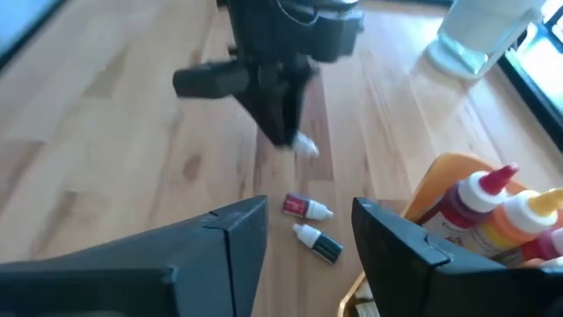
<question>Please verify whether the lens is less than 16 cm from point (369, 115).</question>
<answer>No.</answer>
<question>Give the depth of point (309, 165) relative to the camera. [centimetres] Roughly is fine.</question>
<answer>Around 32 cm.</answer>
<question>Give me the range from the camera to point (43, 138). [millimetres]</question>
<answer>Around 299 mm.</answer>
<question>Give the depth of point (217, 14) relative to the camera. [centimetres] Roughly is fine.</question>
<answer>Around 48 cm.</answer>
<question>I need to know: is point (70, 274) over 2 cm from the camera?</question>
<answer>Yes.</answer>
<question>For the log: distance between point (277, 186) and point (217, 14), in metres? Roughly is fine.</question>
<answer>Around 0.34 m.</answer>
